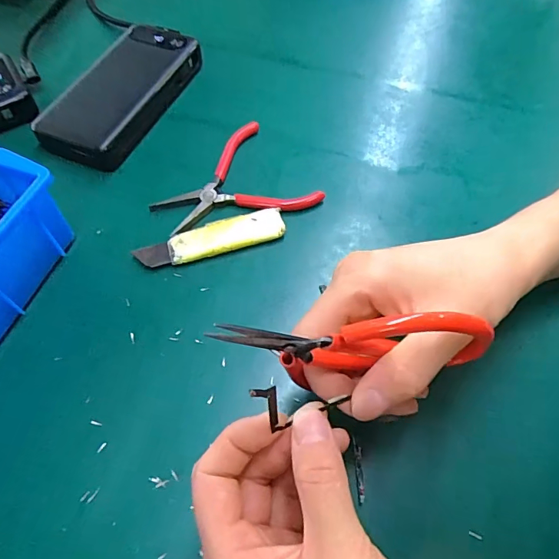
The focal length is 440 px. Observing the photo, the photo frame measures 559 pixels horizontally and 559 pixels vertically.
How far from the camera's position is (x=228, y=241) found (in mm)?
310

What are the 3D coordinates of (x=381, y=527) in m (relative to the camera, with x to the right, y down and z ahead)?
(0.052, 0.127, 0.227)

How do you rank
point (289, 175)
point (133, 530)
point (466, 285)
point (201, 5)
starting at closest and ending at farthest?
point (466, 285) → point (133, 530) → point (289, 175) → point (201, 5)

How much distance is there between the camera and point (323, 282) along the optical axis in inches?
11.93

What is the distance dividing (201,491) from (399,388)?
90 millimetres

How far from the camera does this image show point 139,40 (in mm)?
403

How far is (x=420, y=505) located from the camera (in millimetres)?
234

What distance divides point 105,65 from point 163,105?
2.45 inches

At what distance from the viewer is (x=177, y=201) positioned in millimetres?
333

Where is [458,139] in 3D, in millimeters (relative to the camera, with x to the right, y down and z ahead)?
(149, -117, 371)

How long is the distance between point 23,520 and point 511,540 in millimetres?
252

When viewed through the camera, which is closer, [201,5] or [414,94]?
[414,94]

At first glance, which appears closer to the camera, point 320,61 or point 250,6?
point 320,61

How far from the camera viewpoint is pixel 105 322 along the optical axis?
288 millimetres

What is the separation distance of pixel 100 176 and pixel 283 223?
0.154 meters

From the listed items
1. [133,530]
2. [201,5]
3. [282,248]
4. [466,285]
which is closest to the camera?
[466,285]

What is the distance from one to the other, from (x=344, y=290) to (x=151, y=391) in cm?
14.1

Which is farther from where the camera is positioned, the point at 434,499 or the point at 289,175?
the point at 289,175

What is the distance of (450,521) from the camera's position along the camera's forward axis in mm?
231

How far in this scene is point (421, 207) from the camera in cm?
33.7

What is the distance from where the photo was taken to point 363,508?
0.757 ft

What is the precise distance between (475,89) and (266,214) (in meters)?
0.242

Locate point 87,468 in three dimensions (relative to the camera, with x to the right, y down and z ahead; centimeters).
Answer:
(-10.5, 10.4, 24.4)
